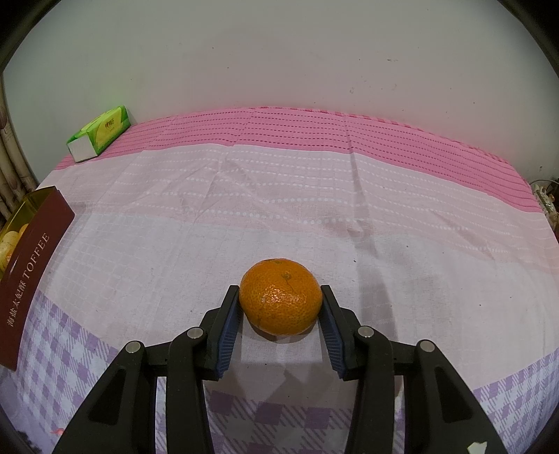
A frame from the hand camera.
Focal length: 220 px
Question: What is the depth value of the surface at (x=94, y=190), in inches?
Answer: approximately 8.6 in

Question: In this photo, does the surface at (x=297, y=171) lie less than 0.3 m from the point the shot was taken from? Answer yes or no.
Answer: yes

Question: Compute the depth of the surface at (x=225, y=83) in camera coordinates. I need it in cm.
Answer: approximately 31.0 cm

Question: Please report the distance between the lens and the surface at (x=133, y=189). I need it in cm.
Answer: approximately 20.7 cm

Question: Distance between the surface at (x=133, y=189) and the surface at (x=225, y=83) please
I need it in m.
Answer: approximately 0.254 m

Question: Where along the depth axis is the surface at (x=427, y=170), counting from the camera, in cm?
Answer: approximately 22.6 cm

